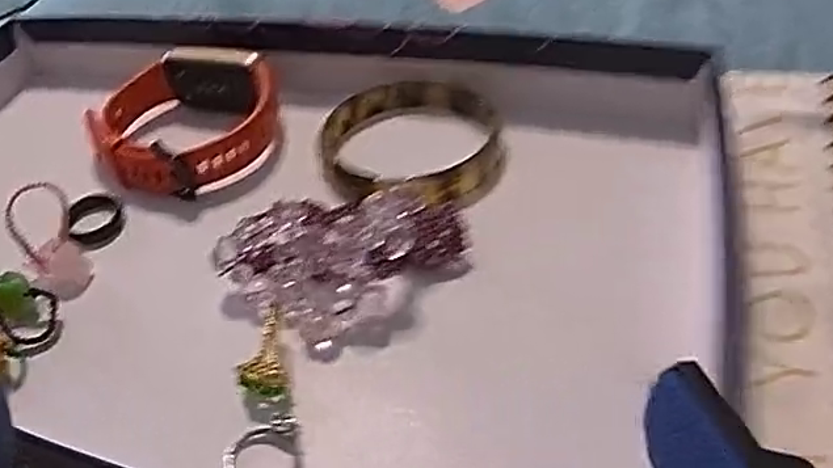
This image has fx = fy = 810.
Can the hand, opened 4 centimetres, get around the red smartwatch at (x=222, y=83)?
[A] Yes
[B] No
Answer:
[B] No
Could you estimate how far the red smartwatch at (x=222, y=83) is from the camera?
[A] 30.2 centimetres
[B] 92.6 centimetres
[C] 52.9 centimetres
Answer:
[A] 30.2 centimetres
